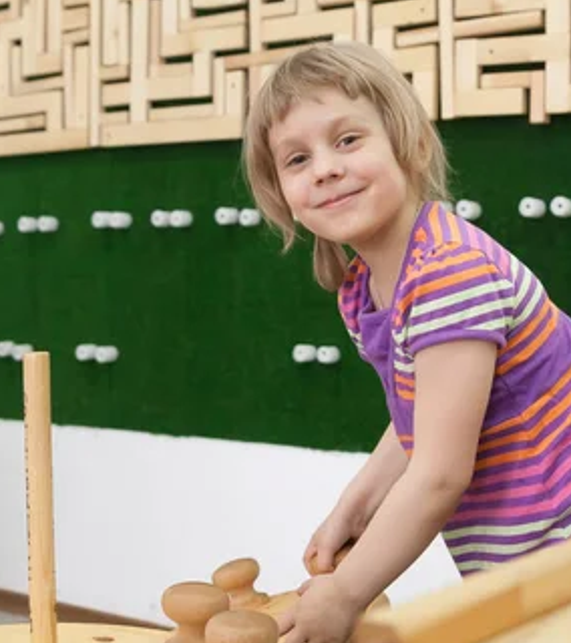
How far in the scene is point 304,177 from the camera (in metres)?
1.21

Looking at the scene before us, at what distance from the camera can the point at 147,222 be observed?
2882 millimetres

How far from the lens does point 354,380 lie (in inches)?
100

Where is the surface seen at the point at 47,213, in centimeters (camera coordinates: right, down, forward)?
(-57, -26, 307)

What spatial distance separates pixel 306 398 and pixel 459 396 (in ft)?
5.28

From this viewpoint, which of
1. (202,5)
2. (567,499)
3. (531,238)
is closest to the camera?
(567,499)

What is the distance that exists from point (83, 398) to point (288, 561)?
68cm

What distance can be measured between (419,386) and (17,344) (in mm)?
2201

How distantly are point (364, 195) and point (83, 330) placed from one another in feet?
6.21

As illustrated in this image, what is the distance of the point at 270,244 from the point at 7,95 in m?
0.88

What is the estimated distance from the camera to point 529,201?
7.50 feet

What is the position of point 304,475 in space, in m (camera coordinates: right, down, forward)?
(0.04, 0.32, 2.61)

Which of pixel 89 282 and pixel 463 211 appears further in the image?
pixel 89 282

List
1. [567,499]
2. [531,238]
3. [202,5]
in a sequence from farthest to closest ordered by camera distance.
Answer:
[202,5] > [531,238] > [567,499]

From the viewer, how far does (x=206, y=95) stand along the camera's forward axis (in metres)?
2.76

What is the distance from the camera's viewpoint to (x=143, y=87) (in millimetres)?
2862

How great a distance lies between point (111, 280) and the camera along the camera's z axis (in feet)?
9.66

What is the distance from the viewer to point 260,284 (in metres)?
2.69

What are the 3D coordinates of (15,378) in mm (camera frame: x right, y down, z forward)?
(-656, 140, 3101)

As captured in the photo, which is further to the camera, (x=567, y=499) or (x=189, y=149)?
(x=189, y=149)

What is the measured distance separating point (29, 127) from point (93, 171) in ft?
0.76

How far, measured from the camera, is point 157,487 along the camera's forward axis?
2855 millimetres
